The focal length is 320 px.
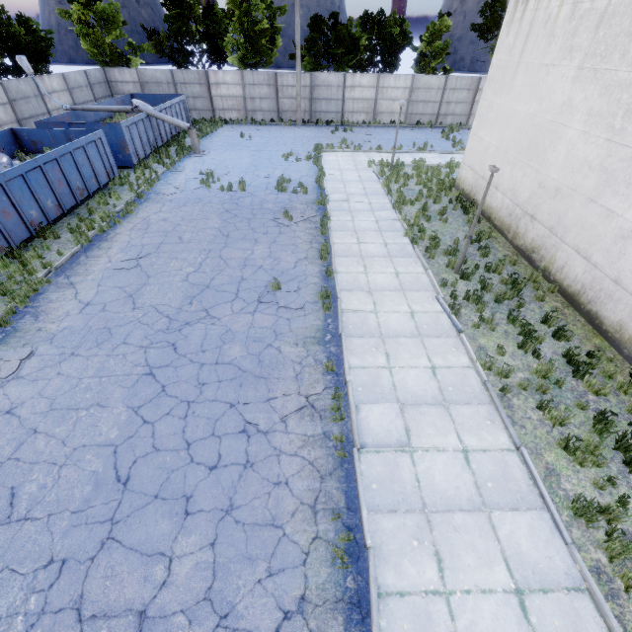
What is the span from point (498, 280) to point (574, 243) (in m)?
2.15

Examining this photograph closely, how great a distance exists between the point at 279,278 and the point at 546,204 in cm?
895

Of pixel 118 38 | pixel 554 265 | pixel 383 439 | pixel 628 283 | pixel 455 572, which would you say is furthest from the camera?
pixel 118 38

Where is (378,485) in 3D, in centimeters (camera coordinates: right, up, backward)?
(107, -290, -541)

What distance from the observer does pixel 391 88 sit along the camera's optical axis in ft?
90.2

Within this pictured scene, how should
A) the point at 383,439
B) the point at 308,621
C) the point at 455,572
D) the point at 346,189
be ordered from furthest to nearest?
the point at 346,189, the point at 383,439, the point at 455,572, the point at 308,621

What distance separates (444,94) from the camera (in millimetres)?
27766

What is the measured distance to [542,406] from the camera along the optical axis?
6.48 meters

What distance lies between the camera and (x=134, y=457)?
569cm

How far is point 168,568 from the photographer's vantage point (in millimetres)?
4516

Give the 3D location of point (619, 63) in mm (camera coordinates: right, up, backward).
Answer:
(7537, 6263, -7844)

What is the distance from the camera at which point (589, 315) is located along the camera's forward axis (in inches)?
342

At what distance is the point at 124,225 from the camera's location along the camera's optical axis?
12.7 meters

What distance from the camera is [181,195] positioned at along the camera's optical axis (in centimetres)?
1523

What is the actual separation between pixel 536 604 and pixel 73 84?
3455cm

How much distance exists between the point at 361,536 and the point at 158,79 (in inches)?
1374

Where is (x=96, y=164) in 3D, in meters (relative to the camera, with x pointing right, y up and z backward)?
(-10.33, 7.12, -14.85)

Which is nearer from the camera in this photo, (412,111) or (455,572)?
(455,572)

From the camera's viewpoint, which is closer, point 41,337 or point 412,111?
point 41,337

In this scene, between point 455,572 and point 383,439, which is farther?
point 383,439

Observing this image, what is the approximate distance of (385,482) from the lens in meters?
5.45

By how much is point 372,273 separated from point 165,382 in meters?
6.86

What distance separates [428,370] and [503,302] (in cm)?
378
